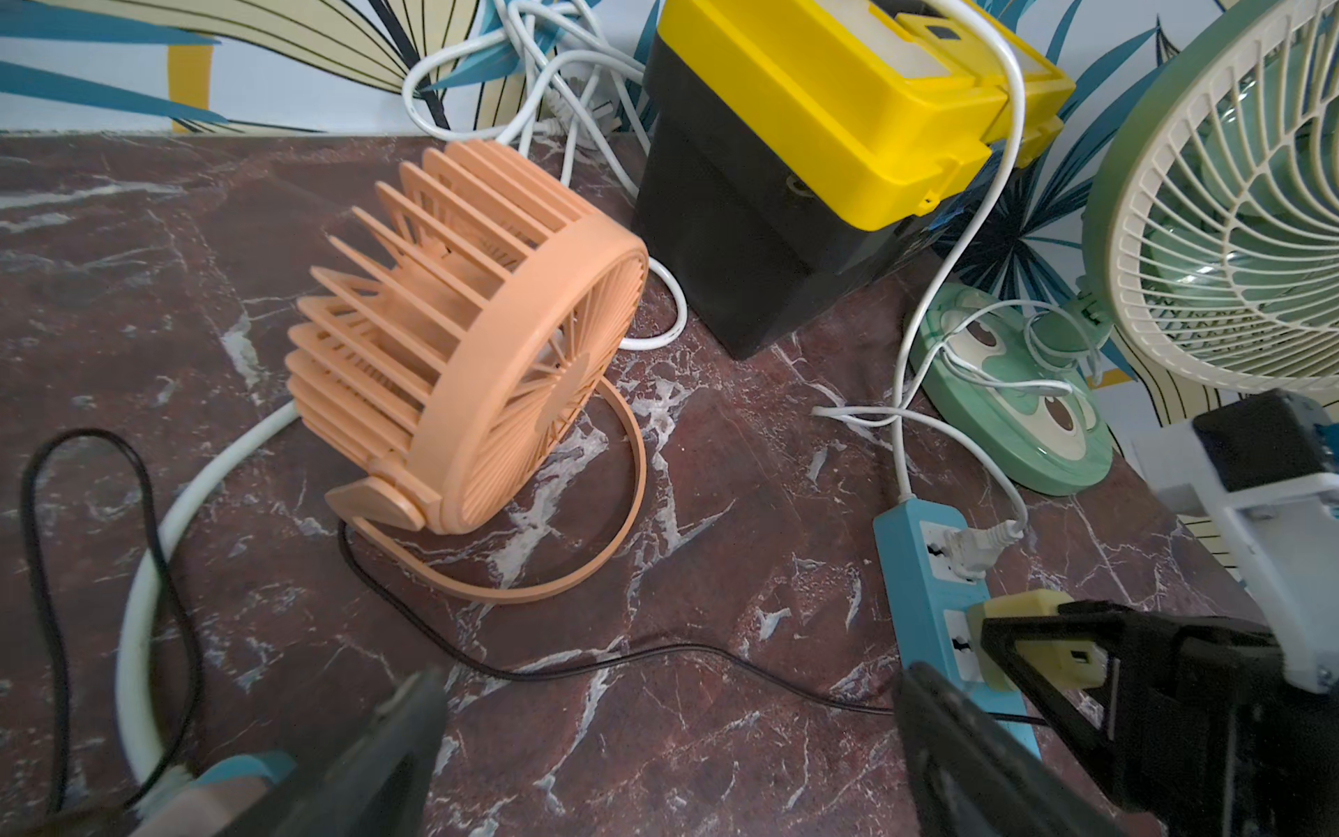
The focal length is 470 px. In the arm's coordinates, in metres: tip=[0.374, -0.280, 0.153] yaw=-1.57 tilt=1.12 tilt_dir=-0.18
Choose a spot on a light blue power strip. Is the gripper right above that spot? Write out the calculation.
Light blue power strip: at (932, 597)
Spot straight below the gripper: (553, 732)
Error right in the image ≈ 0.197 m
Error up in the image ≈ 0.063 m
Image right, in the arm's axes = (cos(yaw), sin(yaw)) = (cos(-1.57), sin(-1.57)) = (0.001, -1.000)
Image up, in the arm's axes = (-sin(yaw), cos(yaw)) = (1.000, 0.001)
Move = error right × image right + error up × image up = 0.197 × (0.001, -1.000) + 0.063 × (1.000, 0.001) = (0.063, -0.197) m
Goal = tip + move = (0.374, -0.280) + (0.063, -0.197) = (0.437, -0.477) m
Distance to move = √(0.063² + (-0.197)²) = 0.207 m
Lined up (within 0.02 m)? 0.207 ≥ 0.02, so no
